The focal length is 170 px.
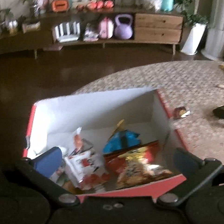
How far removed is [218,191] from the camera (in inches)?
2.23

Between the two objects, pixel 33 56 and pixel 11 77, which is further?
pixel 33 56

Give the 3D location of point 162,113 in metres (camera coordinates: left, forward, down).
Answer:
(-0.107, 0.358, 0.003)

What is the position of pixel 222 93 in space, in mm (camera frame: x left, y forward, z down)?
(-410, 542, -69)

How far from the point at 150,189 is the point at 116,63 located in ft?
5.055

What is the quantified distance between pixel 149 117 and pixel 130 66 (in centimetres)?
126.2

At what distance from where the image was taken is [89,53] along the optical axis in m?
1.813

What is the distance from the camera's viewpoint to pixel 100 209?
0.055m

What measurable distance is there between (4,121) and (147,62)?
1424 millimetres

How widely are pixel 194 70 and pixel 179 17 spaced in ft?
3.887

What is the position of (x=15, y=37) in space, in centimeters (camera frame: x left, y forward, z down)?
(107.5, 156.2, -81.0)

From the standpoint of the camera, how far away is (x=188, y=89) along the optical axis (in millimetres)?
557

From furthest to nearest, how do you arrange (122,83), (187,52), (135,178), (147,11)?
(187,52)
(147,11)
(122,83)
(135,178)

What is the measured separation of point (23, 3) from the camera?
4.839 feet

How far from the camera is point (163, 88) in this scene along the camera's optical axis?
560 millimetres

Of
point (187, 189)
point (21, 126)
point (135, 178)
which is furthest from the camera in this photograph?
point (21, 126)

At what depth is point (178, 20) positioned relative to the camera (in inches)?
58.71

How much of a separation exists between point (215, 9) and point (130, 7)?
3.162 feet

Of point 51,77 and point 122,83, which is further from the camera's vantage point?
point 51,77

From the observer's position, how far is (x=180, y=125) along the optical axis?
44.2 cm

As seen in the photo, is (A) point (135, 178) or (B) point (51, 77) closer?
(A) point (135, 178)

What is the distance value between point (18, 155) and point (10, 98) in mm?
630

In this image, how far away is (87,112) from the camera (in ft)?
1.315
